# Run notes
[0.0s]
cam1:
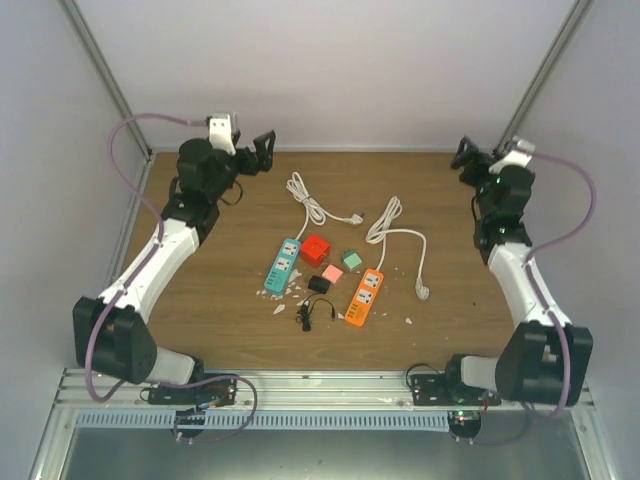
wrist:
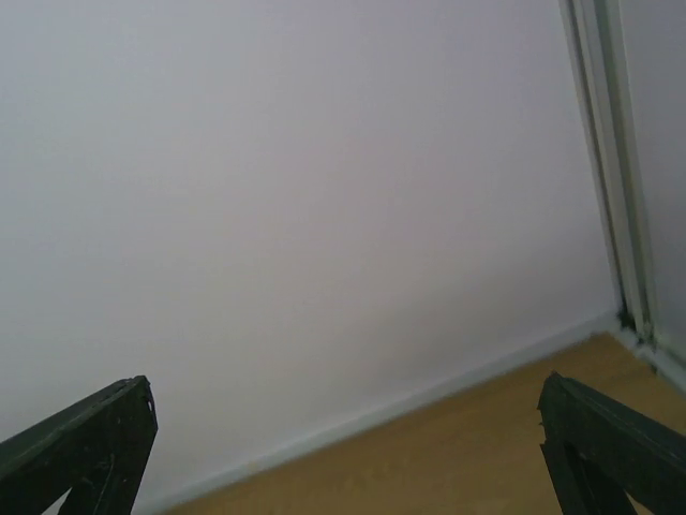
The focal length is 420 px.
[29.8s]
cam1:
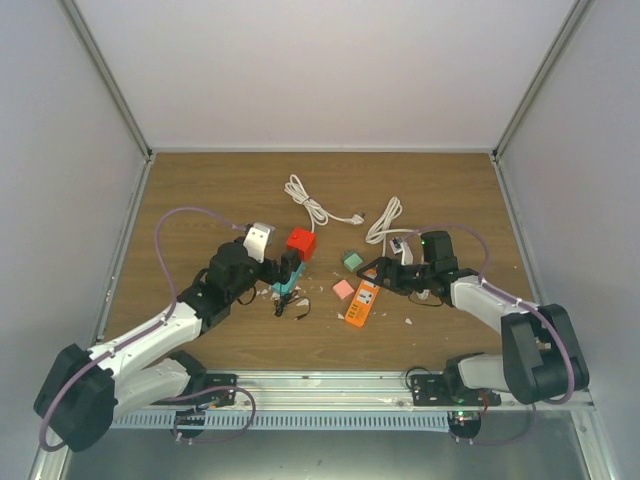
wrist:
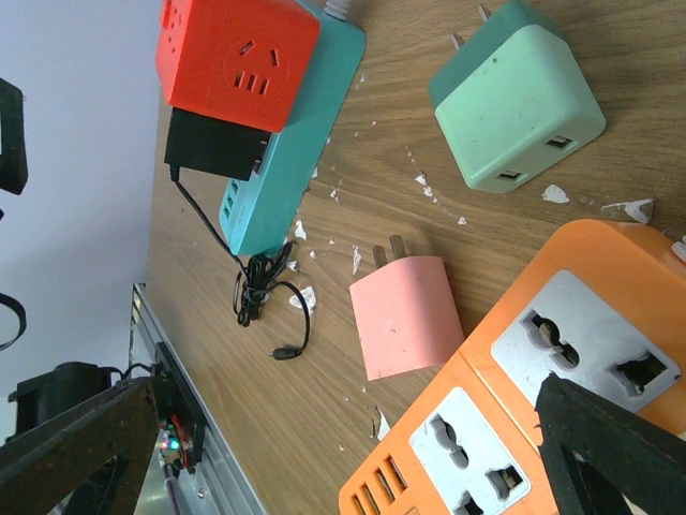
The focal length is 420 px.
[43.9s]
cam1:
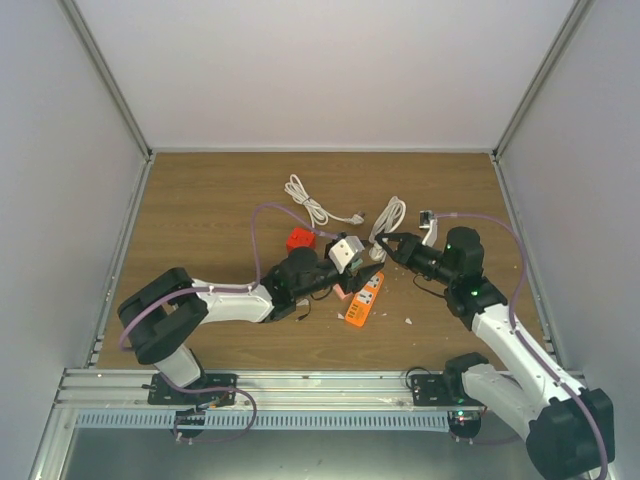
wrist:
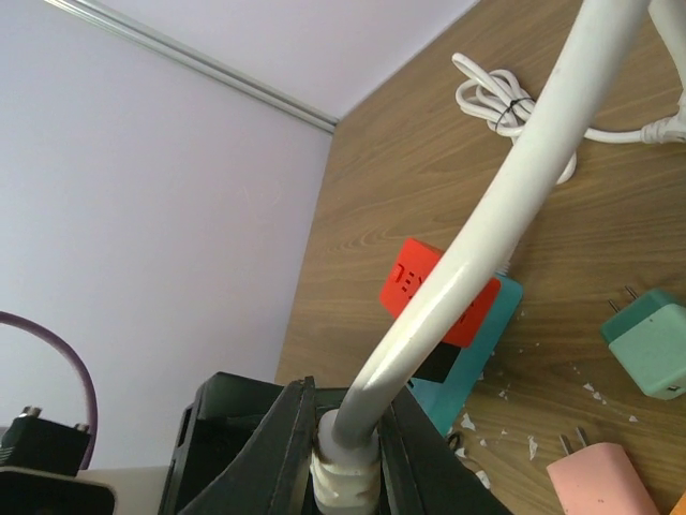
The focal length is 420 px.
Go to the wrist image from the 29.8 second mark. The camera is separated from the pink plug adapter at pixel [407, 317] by 16 centimetres.
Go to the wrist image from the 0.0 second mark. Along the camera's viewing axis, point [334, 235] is 41 centimetres out.
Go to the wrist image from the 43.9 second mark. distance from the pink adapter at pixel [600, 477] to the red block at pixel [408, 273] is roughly 17 centimetres
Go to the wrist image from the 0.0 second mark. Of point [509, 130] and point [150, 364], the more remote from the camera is point [150, 364].
